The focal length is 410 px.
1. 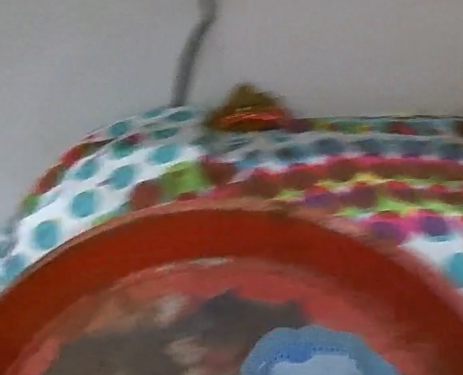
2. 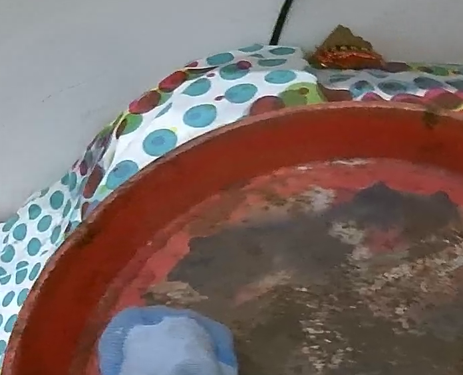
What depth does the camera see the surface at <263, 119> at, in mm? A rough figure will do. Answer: 246
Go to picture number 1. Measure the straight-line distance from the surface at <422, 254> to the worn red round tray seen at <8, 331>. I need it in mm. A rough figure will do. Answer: 264
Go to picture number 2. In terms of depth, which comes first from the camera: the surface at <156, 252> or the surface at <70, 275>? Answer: surface at <70, 275>
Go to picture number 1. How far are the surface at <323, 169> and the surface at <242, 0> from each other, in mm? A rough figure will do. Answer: 158
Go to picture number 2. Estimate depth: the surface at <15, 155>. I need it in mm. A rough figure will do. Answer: 506
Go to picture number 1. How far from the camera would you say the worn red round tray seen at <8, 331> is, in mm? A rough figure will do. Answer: 222
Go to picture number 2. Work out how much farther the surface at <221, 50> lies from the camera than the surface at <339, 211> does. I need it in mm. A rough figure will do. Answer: 175
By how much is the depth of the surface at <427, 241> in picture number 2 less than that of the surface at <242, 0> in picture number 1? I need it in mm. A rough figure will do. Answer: 120
